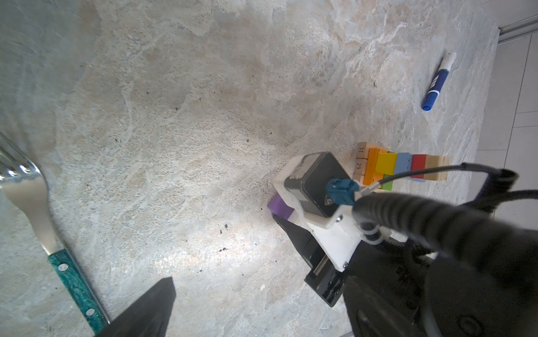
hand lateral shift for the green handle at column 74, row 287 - left by 156 millimeters
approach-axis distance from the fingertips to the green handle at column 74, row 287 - 45 millimeters
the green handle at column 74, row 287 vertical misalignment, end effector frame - down by 59 millimeters
